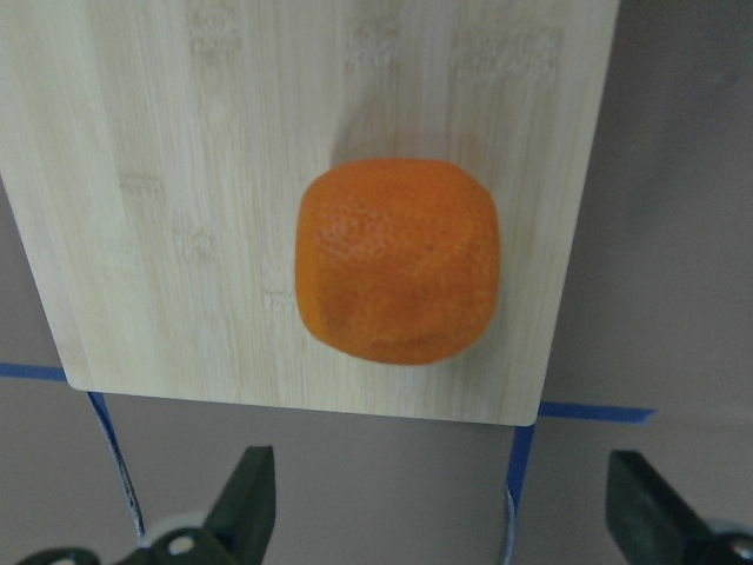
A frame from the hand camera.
Suppose the bamboo cutting board at <168, 128> gets flicked horizontally so it crosses the whole picture before leaving. Does it go left or right?
A) left B) right
B) right

To centre the bamboo cutting board at <168, 128> by extending the frame, which side should I extend, right or left?
A) left B) right
A) left

